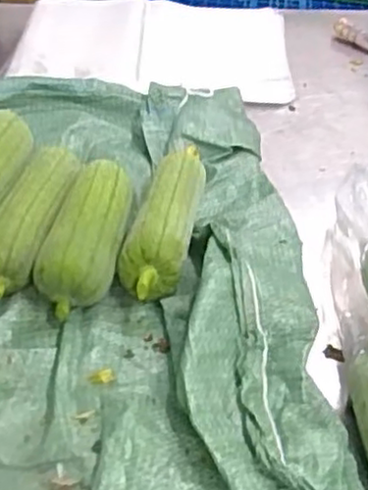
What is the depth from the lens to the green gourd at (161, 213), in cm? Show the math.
Opposite edges: (191, 143), (138, 300)
Real size parallel to the image plane ~ 16.4 cm
Size in the image = sqrt((191 - 138)**2 + (300 - 143)**2) = 166 px
Focal length ~ 690 px
Depth = focal length * real size / size in the image = 690 * 16.4 / 166 = 68.2 cm
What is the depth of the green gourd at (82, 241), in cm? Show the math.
Opposite edges: (126, 172), (55, 315)
Real size parallel to the image plane ~ 15.2 cm
Size in the image = sqrt((126 - 55)**2 + (315 - 172)**2) = 160 px
Depth = focal length * real size / size in the image = 690 * 15.2 / 160 = 65.5 cm
